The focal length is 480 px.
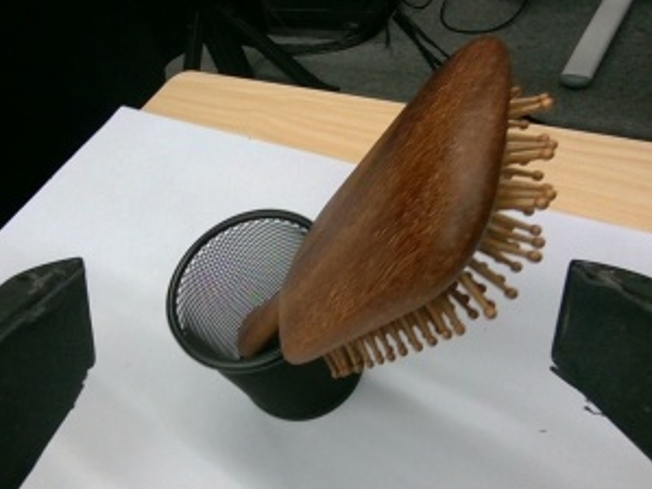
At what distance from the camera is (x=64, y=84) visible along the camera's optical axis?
1.236 meters

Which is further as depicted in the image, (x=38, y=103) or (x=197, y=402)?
(x=38, y=103)

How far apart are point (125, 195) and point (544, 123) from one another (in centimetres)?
111.4

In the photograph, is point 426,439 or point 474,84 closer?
point 474,84

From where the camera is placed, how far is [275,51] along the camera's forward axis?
56.58 inches

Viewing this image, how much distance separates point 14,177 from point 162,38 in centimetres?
64.0

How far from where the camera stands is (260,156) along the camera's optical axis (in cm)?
43.2

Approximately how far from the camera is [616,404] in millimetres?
77

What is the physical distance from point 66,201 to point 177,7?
4.096ft

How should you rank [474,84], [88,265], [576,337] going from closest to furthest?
[576,337]
[474,84]
[88,265]

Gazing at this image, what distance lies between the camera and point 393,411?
0.277m

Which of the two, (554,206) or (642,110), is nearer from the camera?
(554,206)

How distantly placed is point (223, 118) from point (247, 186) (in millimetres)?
139

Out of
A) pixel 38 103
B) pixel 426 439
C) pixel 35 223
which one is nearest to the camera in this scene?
pixel 426 439

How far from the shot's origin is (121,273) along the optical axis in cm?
38.6

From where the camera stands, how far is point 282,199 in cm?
39.4

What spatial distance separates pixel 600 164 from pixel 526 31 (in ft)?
4.214

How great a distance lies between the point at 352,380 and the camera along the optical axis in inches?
11.20

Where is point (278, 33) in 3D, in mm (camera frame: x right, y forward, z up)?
(-181, 1742, 780)

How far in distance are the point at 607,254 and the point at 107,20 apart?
4.642 ft

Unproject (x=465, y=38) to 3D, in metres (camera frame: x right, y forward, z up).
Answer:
(0.426, 1.505, 0.636)

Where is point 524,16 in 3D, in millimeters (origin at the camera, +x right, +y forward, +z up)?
(596, 1493, 691)

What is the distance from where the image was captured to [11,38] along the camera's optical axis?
1081 millimetres
